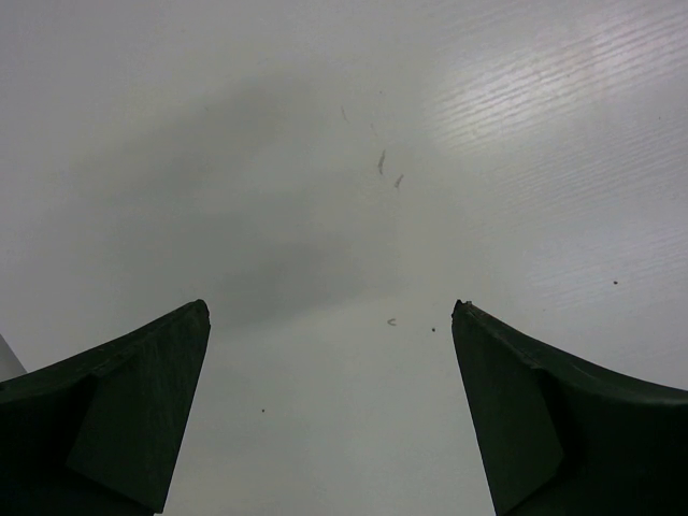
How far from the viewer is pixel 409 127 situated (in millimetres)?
271

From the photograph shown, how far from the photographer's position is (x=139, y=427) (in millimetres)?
100

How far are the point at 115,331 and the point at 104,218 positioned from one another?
9.4 cm

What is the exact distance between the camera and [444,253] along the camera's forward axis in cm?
29.5

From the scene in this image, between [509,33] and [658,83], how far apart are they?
0.094 metres

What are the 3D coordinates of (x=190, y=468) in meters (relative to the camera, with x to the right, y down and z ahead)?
(-0.143, 0.191, 0.381)

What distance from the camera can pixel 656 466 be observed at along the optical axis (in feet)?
0.182

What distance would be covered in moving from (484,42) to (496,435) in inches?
9.09

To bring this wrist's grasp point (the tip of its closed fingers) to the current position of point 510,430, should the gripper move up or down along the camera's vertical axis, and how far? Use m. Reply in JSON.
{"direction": "down", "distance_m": 0.021}

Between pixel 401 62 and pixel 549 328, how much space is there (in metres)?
0.212

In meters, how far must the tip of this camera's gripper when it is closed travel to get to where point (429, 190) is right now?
0.160

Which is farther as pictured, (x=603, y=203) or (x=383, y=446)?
(x=383, y=446)

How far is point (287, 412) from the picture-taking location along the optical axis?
35.1 cm

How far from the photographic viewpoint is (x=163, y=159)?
0.291 m

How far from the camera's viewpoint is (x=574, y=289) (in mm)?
296

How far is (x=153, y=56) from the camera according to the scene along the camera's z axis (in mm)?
270

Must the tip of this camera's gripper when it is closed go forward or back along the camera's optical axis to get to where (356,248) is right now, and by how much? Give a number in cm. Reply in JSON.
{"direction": "forward", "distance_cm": 15.1}

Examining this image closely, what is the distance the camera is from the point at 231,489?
15.16 inches

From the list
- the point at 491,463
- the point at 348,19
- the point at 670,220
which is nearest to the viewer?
the point at 491,463

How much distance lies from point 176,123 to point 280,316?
0.508ft

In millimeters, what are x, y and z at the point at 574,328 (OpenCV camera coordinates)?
(165, 51, 305)

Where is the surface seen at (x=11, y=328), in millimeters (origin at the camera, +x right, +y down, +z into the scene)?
(-280, 58, 347)

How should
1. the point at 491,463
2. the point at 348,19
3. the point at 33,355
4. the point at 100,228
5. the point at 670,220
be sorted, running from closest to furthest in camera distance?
the point at 491,463, the point at 348,19, the point at 670,220, the point at 100,228, the point at 33,355

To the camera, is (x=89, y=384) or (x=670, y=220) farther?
(x=670, y=220)

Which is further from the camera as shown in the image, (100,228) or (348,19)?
(100,228)

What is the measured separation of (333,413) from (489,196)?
0.211m

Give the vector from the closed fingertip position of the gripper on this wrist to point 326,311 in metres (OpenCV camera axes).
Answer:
(-0.010, 0.021, 0.169)
